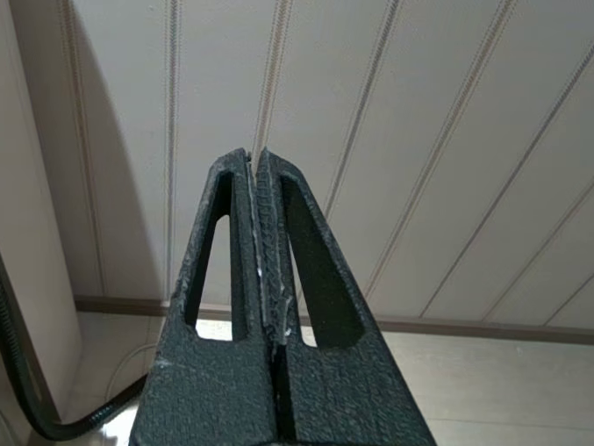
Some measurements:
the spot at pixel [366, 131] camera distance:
28.8 in
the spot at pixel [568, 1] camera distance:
23.2 in
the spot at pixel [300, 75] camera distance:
26.1 in
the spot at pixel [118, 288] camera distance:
41.6 in
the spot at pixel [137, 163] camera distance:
30.9 in
